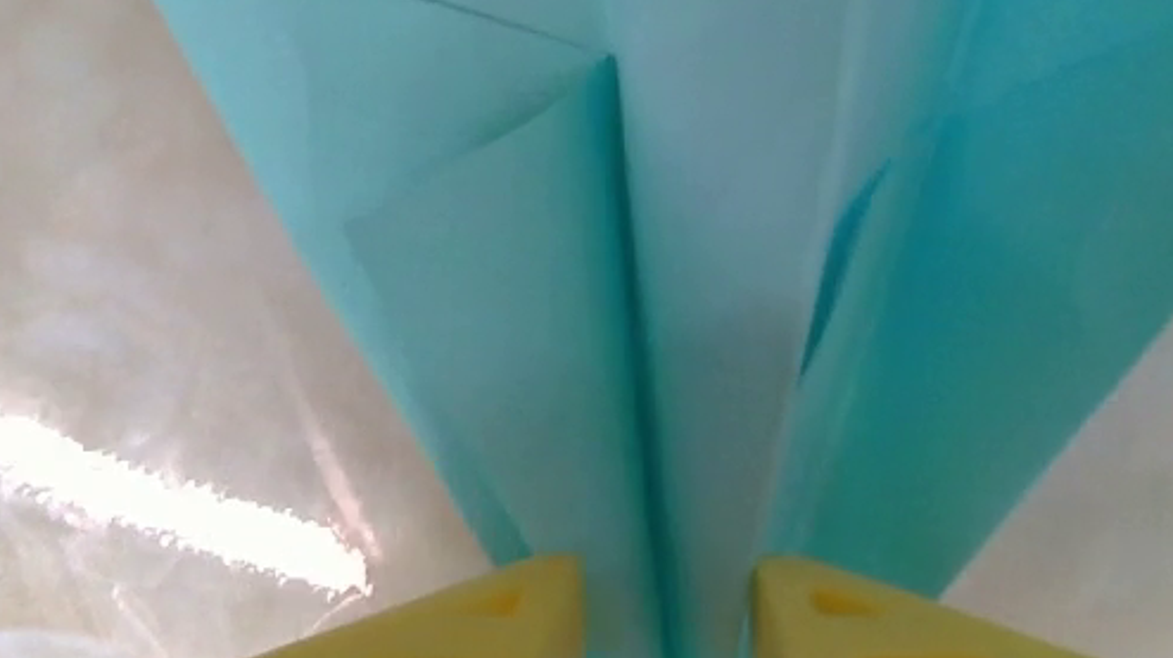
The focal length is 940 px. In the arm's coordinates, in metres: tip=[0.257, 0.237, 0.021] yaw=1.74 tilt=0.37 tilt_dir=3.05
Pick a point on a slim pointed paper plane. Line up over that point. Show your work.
Slim pointed paper plane: at (749, 72)
Going straight down, the gripper lands at: (664, 575)
Offset right in the picture: about 0.009 m
Offset up in the picture: about 0.052 m
Picture right, in the arm's axes = (cos(yaw), sin(yaw)) = (cos(1.74), sin(1.74)) = (-0.168, 0.986)
Picture up, in the arm's axes = (-sin(yaw), cos(yaw)) = (-0.986, -0.168)
Move = offset right * picture right + offset up * picture up = 0.009 * (-0.168, 0.986) + 0.052 * (-0.986, -0.168) = (-0.053, 0.000) m
Goal = tip + move = (0.257, 0.237) + (-0.053, 0.000) = (0.204, 0.237) m
Length of the move = sqrt((-0.053)^2 + 0.000^2) = 0.053 m
Lined up before the move (within 0.02 m)? 0.053 >= 0.02, so no
